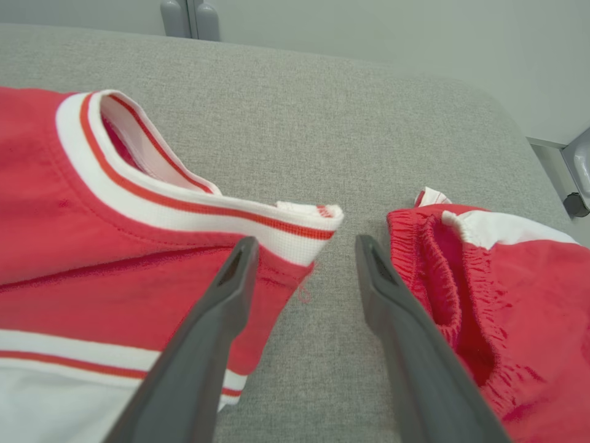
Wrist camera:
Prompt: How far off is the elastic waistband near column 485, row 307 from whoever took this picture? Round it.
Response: Looks like 15 centimetres.

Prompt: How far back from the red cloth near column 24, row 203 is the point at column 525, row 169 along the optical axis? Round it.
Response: About 17 centimetres further away.

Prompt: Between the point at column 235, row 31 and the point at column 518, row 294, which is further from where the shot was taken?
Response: The more distant is the point at column 235, row 31.

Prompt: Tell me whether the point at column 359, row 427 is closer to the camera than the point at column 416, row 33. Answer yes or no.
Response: Yes.

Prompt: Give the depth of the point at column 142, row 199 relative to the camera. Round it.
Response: 13 centimetres from the camera.

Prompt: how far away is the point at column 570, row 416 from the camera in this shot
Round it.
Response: Somewhere near 15 centimetres.

